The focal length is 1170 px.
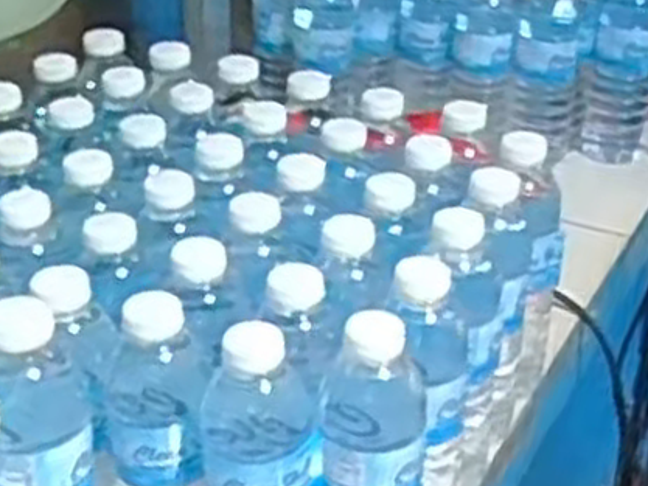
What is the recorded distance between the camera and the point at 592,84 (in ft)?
3.830

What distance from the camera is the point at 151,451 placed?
0.630 metres

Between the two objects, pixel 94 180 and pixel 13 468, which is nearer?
pixel 13 468

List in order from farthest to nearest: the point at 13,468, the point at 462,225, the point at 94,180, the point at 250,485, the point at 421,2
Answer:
the point at 421,2
the point at 94,180
the point at 462,225
the point at 250,485
the point at 13,468

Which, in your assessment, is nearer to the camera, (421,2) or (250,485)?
(250,485)

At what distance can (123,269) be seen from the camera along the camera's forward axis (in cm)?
71.1

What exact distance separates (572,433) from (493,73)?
61.8 centimetres

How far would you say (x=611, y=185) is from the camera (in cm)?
121.7

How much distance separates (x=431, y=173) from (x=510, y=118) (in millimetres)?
404

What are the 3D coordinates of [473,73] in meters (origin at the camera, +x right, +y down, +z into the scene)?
(0.145, -0.164, 1.149)

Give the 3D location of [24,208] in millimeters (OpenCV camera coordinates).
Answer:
(-182, -21, 718)

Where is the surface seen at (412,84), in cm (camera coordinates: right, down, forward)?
(8.8, -15.7, 117.1)

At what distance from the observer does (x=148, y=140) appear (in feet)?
2.650

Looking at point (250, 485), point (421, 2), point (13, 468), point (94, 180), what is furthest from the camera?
point (421, 2)

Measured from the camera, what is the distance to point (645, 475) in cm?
156.5

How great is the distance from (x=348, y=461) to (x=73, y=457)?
14.6 centimetres

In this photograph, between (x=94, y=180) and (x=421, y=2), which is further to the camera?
(x=421, y=2)

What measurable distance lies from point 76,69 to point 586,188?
56.0 centimetres

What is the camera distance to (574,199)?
1.232 m

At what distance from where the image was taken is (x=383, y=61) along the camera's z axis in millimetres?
1166

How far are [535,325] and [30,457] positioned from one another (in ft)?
1.375

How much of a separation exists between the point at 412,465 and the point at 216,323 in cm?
14.9

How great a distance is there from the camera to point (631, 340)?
142.8 cm
